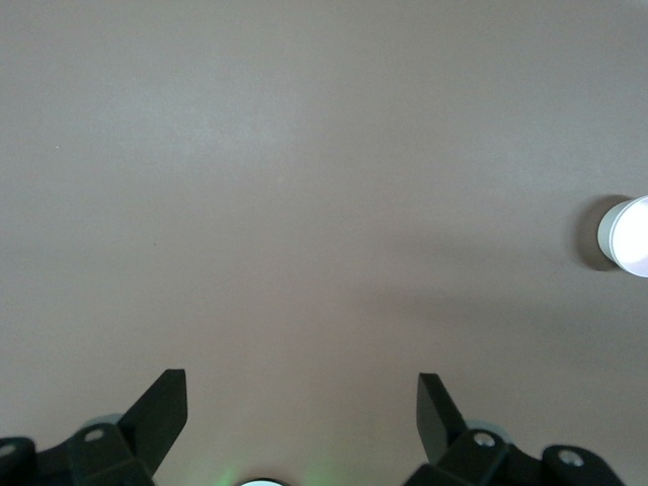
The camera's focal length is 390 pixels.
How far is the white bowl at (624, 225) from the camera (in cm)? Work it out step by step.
Real span ≈ 9.7 cm
Opposite edges: (622, 203), (622, 267)
Span in the image = 267 − 203 = 64 px
Distance = focal length × real span / span in the image = 390 × 9.7 / 64 = 59.1 cm
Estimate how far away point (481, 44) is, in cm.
56.4
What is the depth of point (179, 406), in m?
0.145
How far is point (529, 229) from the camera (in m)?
0.607
